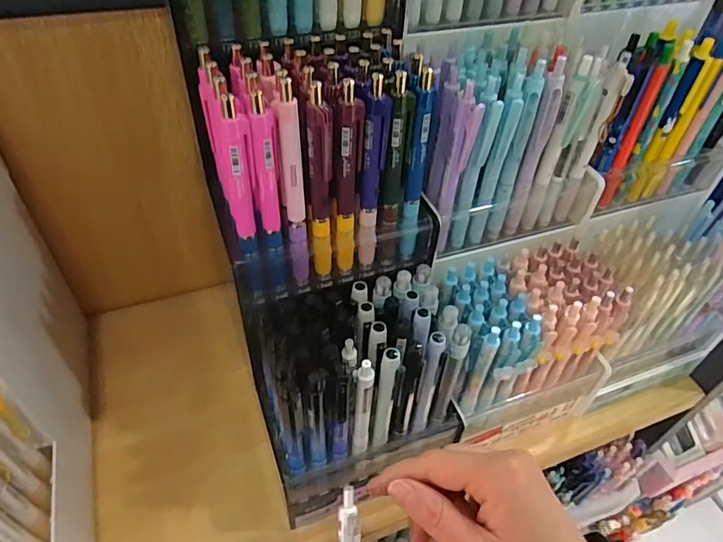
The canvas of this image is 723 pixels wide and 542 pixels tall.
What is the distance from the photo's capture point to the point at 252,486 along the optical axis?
41.4 centimetres

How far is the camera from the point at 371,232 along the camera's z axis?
33.8 cm

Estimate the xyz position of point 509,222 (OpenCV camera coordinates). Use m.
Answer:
(0.115, -0.037, 0.389)

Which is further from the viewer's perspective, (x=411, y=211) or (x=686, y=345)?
(x=686, y=345)

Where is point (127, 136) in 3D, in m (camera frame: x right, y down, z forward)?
(-0.193, -0.111, 0.415)

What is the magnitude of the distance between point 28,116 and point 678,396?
2.039 feet

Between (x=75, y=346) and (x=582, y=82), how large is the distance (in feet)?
1.60

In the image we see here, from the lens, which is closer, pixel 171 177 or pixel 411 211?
pixel 411 211

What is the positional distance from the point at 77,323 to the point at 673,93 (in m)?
0.56

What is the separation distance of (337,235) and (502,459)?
166 mm

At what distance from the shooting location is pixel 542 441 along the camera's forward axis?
0.46 meters

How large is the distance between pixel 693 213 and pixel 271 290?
380 millimetres

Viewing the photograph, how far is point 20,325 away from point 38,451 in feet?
0.29

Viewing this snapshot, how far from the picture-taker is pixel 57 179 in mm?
419

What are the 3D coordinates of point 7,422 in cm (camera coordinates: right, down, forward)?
(-21.4, 9.1, 30.4)

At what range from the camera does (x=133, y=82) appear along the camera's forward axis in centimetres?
38.5

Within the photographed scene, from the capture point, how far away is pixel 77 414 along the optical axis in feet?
1.37

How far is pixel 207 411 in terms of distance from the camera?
0.45 meters

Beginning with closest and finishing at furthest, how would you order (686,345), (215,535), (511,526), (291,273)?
(511,526)
(291,273)
(215,535)
(686,345)

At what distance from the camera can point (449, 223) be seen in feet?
1.18

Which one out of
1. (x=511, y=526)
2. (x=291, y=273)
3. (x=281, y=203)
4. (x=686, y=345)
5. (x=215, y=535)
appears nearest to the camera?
(x=511, y=526)

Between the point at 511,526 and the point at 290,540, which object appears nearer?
the point at 511,526

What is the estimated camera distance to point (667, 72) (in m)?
0.35
